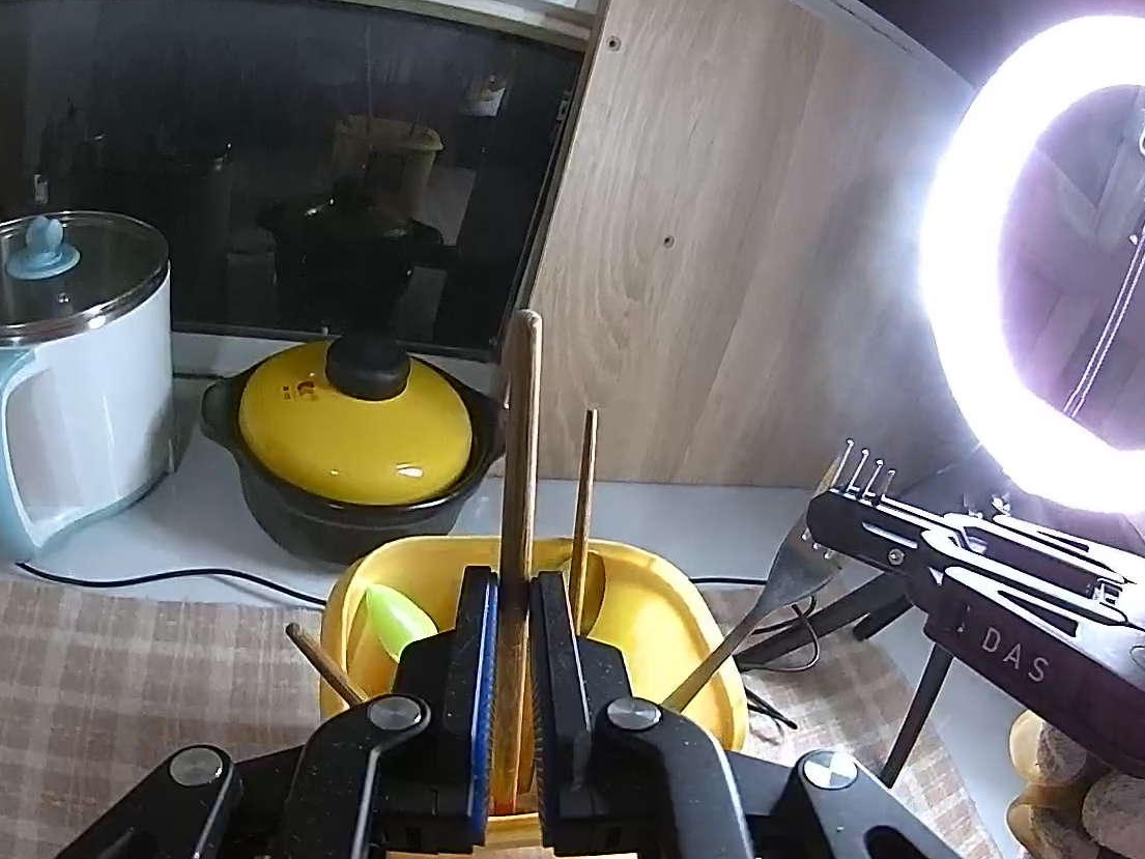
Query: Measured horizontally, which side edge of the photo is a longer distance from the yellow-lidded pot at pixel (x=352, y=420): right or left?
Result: right
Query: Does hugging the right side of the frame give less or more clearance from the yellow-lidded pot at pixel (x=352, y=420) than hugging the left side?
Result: more
